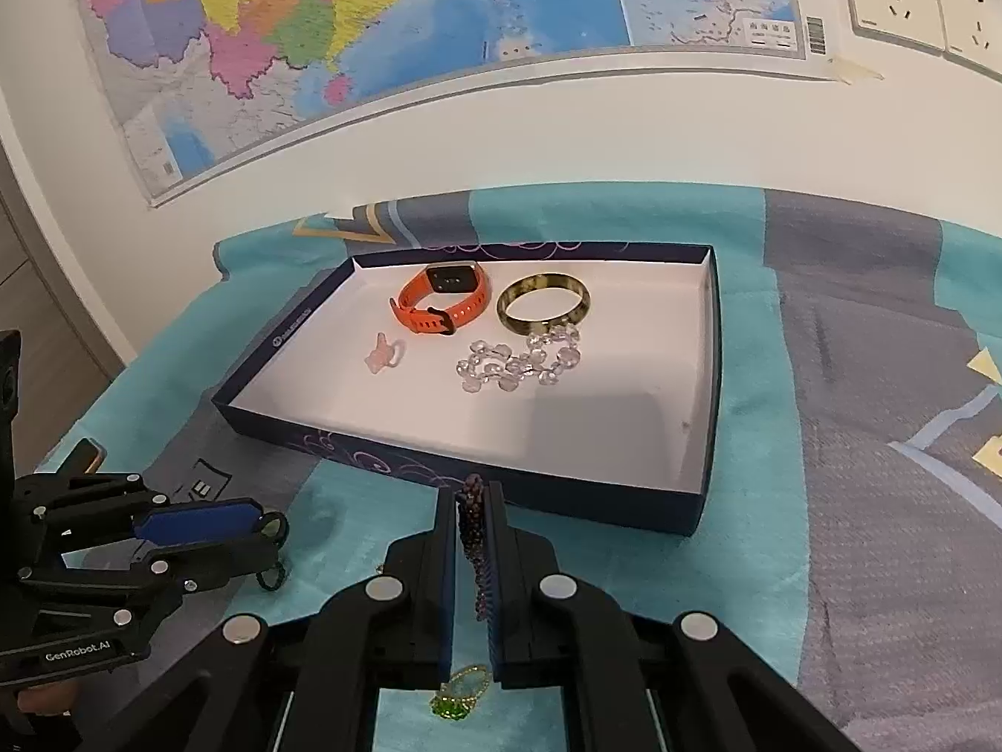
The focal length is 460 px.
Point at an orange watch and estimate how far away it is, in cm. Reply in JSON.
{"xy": [452, 277], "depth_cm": 33.3}
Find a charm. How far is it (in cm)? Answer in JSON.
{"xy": [386, 355], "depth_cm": 30.5}
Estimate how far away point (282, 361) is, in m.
0.33
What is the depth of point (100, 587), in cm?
10.6
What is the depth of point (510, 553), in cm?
8.9
